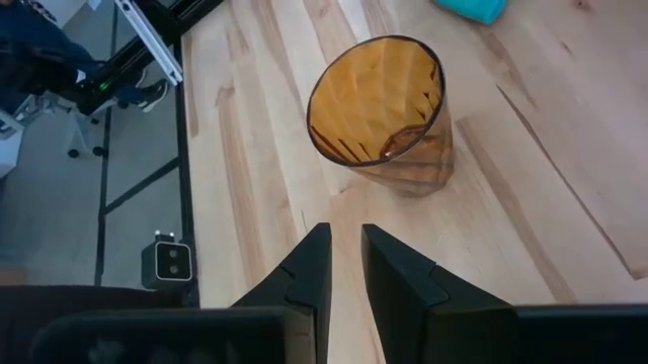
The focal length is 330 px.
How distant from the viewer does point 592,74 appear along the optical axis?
24.7 centimetres

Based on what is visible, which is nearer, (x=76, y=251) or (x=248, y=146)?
(x=248, y=146)

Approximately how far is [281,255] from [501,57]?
0.896 ft

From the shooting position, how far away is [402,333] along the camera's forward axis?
74mm

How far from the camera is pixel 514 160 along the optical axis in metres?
0.255

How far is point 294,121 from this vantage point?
384mm

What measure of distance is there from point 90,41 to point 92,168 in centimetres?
159.9

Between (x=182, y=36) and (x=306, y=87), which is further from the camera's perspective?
(x=182, y=36)

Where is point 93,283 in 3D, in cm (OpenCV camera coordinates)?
(-137.3, 61.2, 196.1)

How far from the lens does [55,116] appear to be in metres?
3.048

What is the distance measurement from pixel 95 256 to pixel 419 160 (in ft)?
7.891

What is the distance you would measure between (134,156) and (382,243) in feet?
8.018

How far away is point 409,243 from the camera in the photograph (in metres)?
0.275

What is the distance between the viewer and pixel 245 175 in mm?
396

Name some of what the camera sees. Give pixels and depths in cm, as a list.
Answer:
- amber cup (385, 111): 27.4 cm

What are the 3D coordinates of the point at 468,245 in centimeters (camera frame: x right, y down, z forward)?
(11.1, 4.9, 25.3)

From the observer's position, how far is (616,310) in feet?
0.125

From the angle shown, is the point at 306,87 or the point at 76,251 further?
the point at 76,251
